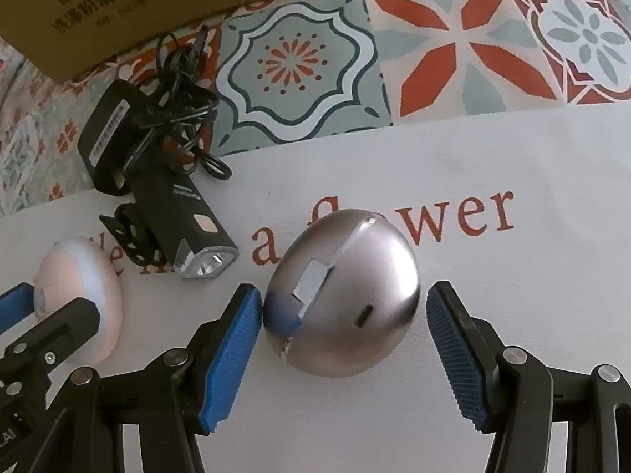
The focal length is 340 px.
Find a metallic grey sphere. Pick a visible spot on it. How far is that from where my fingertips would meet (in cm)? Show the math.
Where the fingertips would meet: at (345, 296), depth ~ 12.9 cm
Metallic grey sphere: at (342, 291), depth ~ 10.6 cm
Forward = object depth - fingertip depth = 10.6 - 12.9 = -2.3 cm
Right of the fingertips ~ -0.1 cm
Down from the fingertips ~ -0.8 cm
Distance = sqrt(forward**2 + right**2 + down**2) = sqrt((-2.3)**2 + (-0.1)**2 + (-0.8)**2) = 2.4 cm
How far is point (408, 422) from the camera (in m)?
0.12
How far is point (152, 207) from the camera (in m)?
0.13
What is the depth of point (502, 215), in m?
0.14
